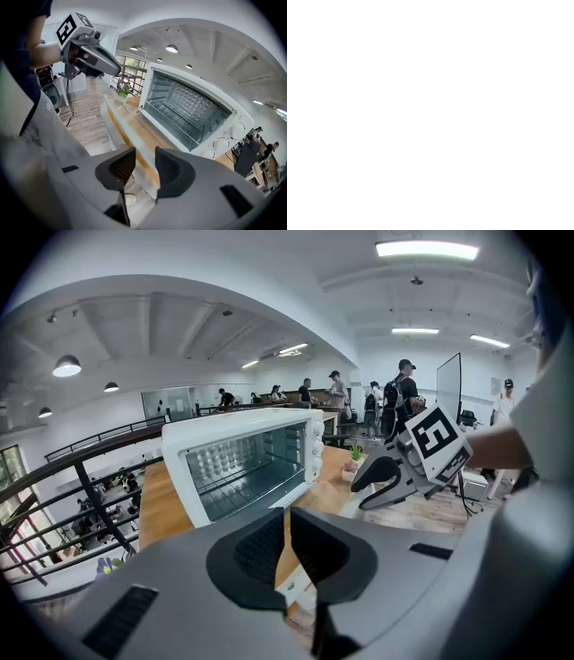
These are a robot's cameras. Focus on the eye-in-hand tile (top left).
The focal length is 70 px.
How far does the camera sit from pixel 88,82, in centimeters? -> That's 246.2 centimeters.
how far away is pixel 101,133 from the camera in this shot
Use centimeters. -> 98.0 centimeters or so.
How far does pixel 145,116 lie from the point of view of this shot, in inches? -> I'd estimate 14.1 inches.
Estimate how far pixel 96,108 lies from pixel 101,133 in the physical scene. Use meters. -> Approximately 0.727 meters.
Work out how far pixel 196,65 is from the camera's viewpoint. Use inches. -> That's 132.2 inches.
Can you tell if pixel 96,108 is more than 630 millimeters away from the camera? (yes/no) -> yes
